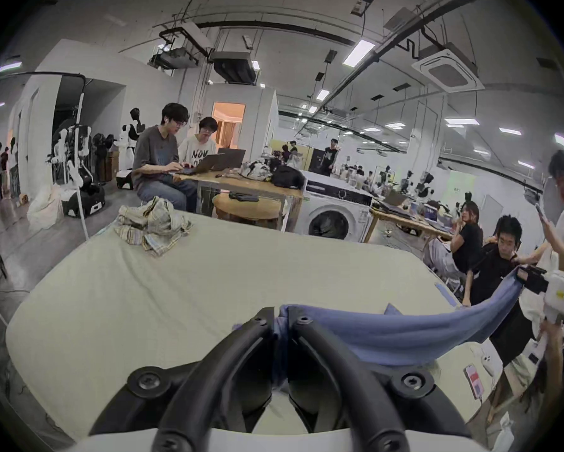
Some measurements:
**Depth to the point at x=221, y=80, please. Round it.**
approx. 4.5 m

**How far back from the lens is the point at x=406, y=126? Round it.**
approx. 5.1 m

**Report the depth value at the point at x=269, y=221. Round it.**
approx. 1.6 m

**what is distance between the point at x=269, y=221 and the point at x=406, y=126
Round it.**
approx. 7.1 m

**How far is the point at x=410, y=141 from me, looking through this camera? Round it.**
approx. 5.0 m

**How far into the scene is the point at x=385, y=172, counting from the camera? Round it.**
approx. 5.6 m

